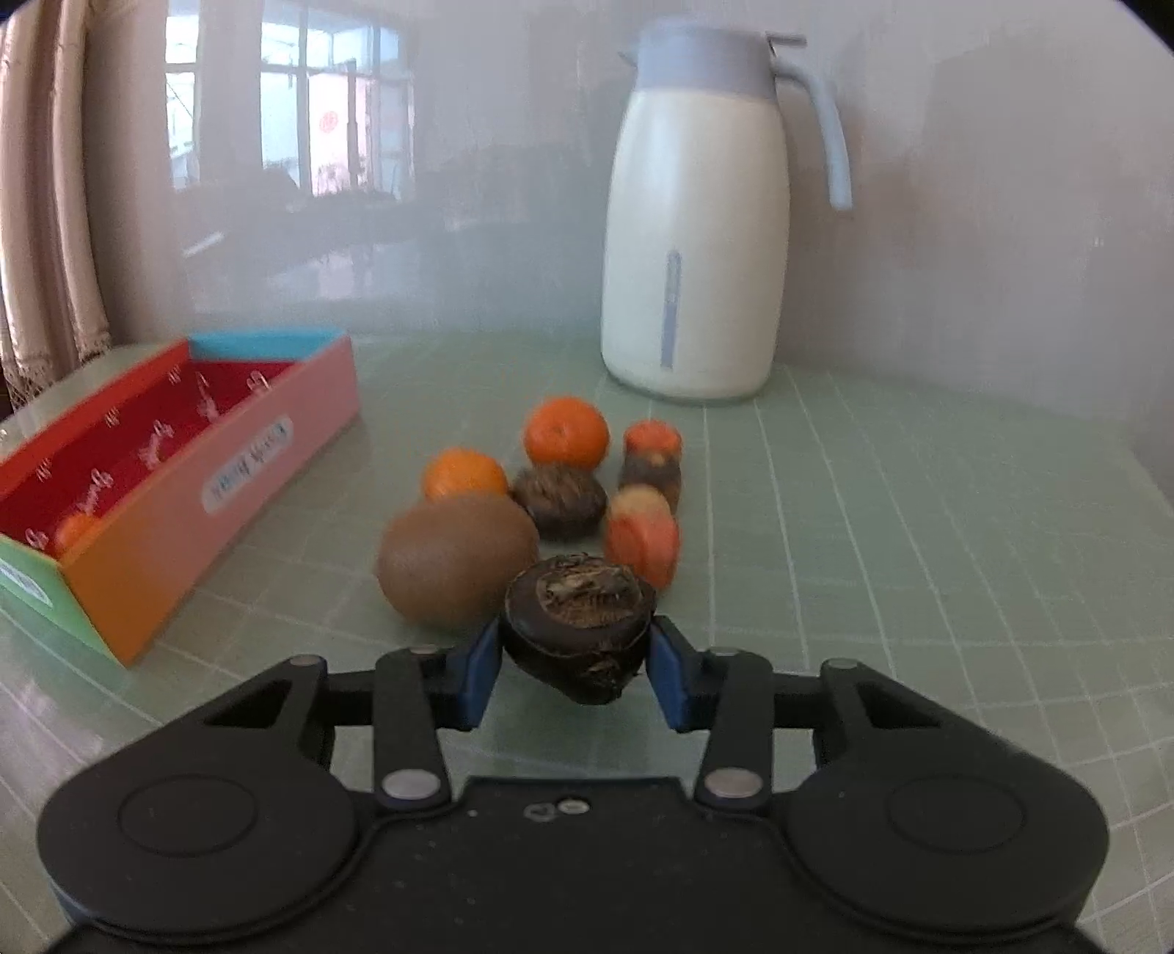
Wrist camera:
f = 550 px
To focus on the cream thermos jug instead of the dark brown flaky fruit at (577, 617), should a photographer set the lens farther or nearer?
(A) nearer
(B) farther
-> (B)
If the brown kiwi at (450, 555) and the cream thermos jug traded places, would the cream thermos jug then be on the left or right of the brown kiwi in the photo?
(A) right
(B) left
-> (B)
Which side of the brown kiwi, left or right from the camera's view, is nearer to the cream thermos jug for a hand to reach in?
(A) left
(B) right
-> (B)
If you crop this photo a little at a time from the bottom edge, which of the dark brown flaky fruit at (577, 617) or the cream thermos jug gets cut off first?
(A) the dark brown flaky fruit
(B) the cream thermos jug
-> (A)
